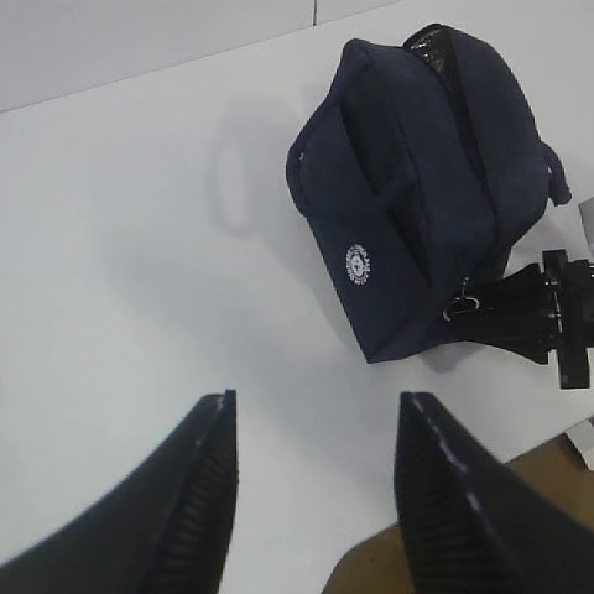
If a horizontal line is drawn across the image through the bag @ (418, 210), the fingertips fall below it.
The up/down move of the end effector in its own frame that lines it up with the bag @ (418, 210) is 1.6 inches down.
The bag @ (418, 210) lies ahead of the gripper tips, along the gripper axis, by 12.7 inches.
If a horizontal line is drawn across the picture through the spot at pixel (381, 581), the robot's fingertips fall above it.
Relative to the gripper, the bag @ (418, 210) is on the right.
